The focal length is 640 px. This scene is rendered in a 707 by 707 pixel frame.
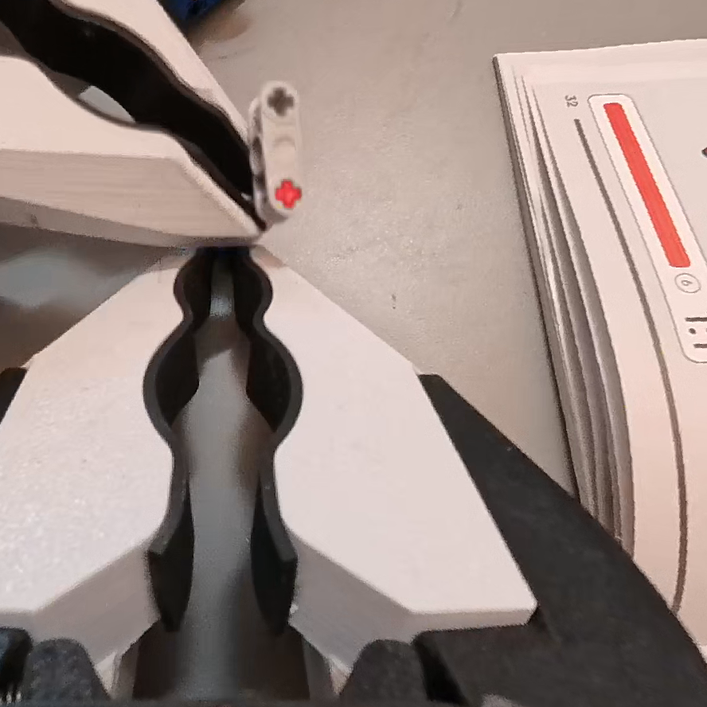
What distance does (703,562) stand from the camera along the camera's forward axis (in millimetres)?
133

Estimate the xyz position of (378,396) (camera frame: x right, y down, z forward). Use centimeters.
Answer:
(0.2, 0.6, 9.4)

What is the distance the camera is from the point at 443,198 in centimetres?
16.2

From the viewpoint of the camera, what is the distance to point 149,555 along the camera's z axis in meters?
0.068

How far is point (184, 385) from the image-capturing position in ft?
0.342

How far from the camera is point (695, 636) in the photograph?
14.2cm

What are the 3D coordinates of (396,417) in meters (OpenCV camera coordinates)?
(0.004, 0.008, 0.091)

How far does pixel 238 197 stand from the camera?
4.52 inches

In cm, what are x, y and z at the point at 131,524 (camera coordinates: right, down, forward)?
(-2.6, 1.9, 7.0)

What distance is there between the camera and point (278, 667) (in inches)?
5.34

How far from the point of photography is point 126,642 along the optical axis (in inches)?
2.88

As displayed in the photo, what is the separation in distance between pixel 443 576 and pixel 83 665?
3.7 cm

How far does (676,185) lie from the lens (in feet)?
0.506
